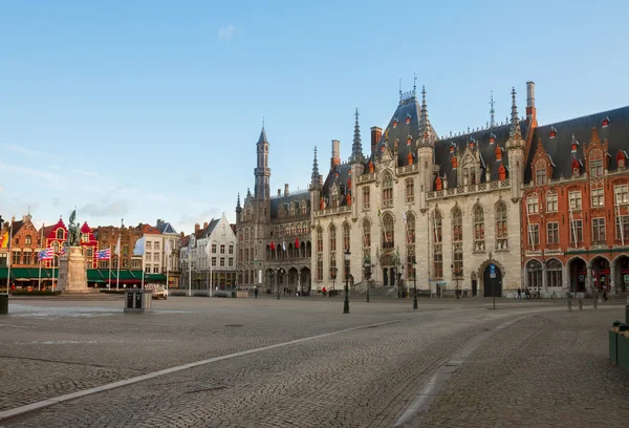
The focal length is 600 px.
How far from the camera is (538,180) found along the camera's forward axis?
61.5 metres

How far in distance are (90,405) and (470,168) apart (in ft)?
209

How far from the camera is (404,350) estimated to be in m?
15.4

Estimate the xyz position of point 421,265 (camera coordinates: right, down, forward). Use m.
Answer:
(13.01, 6.28, 72.06)

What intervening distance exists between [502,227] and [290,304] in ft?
92.5

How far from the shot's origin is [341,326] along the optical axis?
2400cm

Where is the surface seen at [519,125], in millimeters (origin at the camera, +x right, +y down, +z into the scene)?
(22686, -9805, 65875)

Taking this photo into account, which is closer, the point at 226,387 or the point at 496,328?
the point at 226,387

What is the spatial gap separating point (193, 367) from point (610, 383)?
25.8 ft

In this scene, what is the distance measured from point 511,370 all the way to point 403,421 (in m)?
5.17

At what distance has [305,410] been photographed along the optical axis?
27.1ft

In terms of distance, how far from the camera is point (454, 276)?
6825 cm

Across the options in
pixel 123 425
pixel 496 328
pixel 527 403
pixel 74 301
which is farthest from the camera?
pixel 74 301

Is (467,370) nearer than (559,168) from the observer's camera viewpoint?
Yes

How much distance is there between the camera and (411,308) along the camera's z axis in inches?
1582

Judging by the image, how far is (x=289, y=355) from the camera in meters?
14.6

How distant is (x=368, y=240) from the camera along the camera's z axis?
79688 mm

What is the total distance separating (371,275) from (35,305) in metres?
46.7

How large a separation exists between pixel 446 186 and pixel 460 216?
13.7ft

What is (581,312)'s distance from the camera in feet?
110

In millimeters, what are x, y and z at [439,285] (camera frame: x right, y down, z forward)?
(14432, 8273, 68562)

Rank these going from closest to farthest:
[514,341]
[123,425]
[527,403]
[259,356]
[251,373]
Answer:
[123,425]
[527,403]
[251,373]
[259,356]
[514,341]

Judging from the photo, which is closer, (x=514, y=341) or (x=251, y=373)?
(x=251, y=373)
